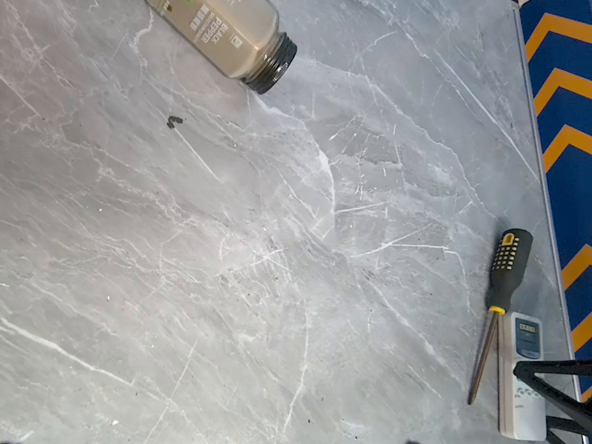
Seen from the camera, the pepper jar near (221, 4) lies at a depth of 25.9 cm.
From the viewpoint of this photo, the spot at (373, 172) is 39.4 cm away.
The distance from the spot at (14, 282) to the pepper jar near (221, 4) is 20.9 cm.
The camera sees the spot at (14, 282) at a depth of 18.9 cm.
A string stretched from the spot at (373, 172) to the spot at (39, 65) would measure 29.1 cm.
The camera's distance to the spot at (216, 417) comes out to 25.4 cm.
